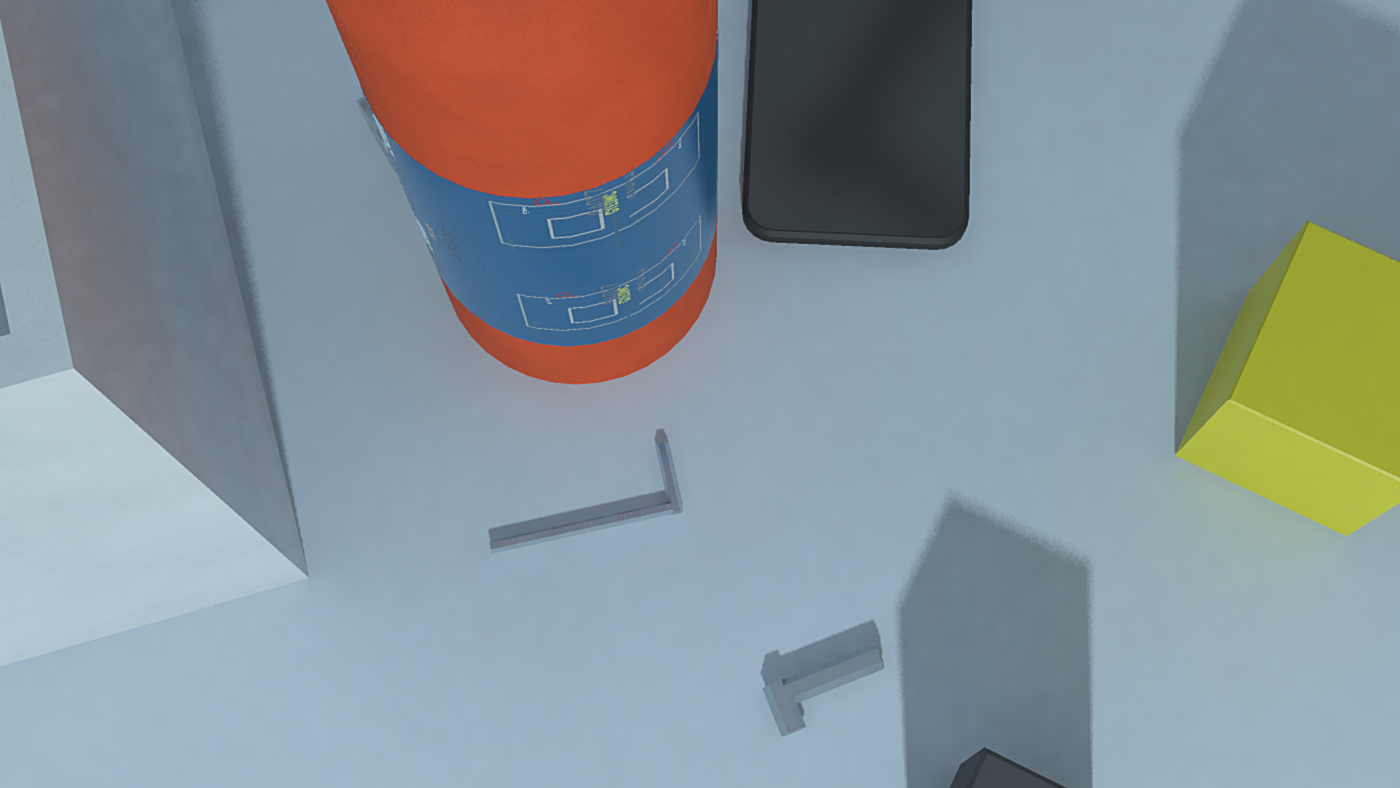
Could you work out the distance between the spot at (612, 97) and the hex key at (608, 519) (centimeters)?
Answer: ~20.1 cm.
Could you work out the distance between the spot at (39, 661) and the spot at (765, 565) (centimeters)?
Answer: ~22.1 cm.
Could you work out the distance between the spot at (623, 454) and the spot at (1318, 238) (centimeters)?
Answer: ~21.5 cm.
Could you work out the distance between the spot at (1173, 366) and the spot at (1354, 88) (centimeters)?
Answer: ~11.5 cm.
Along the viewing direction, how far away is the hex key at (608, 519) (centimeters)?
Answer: ~57.6 cm.
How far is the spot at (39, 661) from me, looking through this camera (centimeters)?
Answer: ~56.9 cm.
